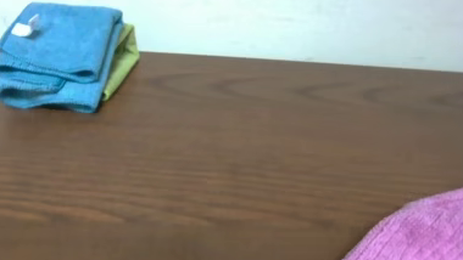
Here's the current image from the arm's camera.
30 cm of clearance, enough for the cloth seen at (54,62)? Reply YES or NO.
YES

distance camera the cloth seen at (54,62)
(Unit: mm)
The depth is 434 mm.

